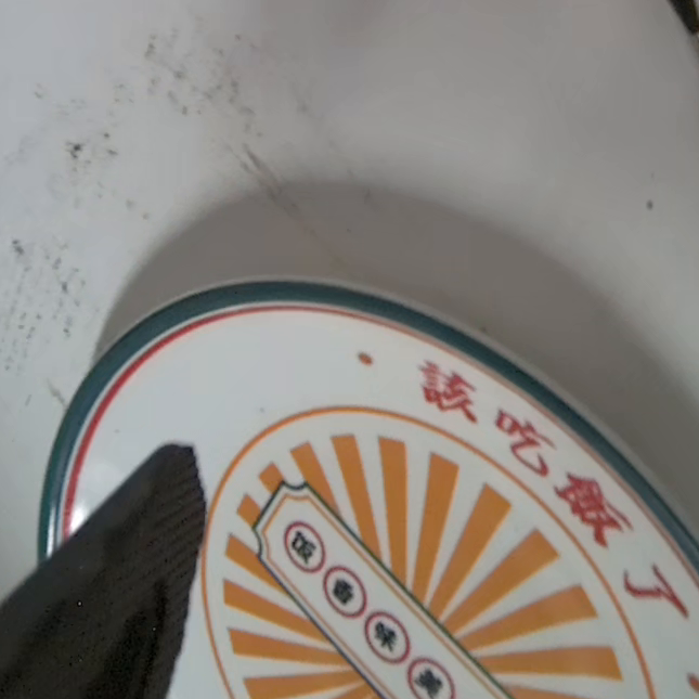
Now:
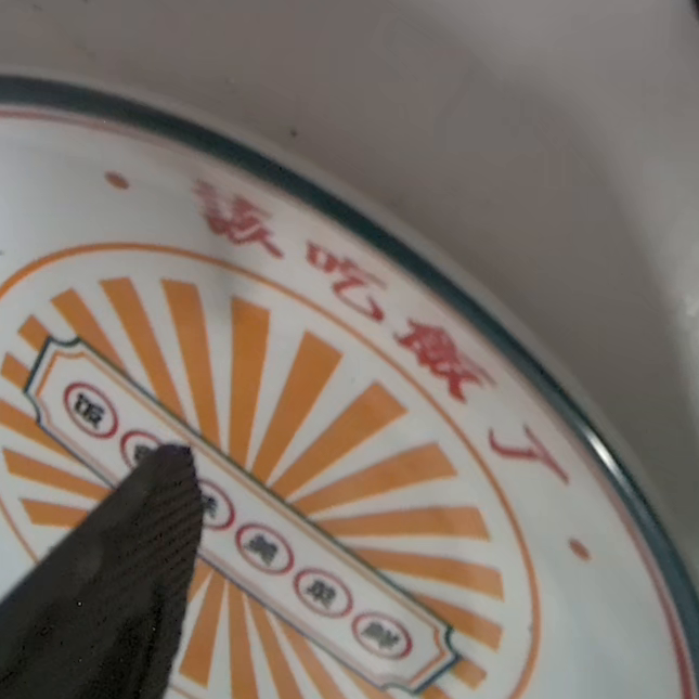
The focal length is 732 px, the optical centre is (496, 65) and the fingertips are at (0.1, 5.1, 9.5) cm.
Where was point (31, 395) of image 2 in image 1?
[258, 531]
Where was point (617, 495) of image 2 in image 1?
out of view
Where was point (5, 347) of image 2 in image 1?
[246, 489]
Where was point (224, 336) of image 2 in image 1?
[420, 485]
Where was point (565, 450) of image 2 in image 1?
[689, 589]
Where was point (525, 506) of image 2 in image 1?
[651, 644]
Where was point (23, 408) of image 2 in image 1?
[248, 542]
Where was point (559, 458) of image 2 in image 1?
[683, 597]
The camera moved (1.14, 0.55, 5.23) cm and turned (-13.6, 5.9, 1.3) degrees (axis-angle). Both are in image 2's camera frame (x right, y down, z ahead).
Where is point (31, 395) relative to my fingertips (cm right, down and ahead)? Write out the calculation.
In image 1: (258, 531)
Lens distortion: small
Without the rotation = (258, 531) rotated by (13.6, -5.9, -1.3) degrees = (212, 332)
Disparity in x = 212 - 31 = 181 px
Pixels from centre = 212 - 496 = -284 px
Depth = (focal length * move right - pixels from centre * move ahead) / disparity = (732 * 1.14 - (-284) * 5.23) / 181 = (834.48 - (-1485.32)) / 181 = 2319.8 / 181 = 12.8 cm
Right of the camera: about -8.2 cm
Down from the camera: about 5.4 cm
Offset = (right, down, depth) - fingertips = (-8.2, 5.4, 12.8) - (0.1, 5.1, 9.5) = (-8.3, 0.3, 3.3) cm
Between the fingers? no
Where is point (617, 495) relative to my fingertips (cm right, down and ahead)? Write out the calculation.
In image 1: out of view, so can't triangulate
Estimated depth: about 9.3 cm
Right of the camera: about 1.5 cm
Down from the camera: about 5.1 cm
Offset = (right, down, depth) - fingertips = (1.5, 5.1, 9.3) - (0.1, 5.1, 9.5) = (1.4, 0.0, -0.2) cm
Between the fingers? yes
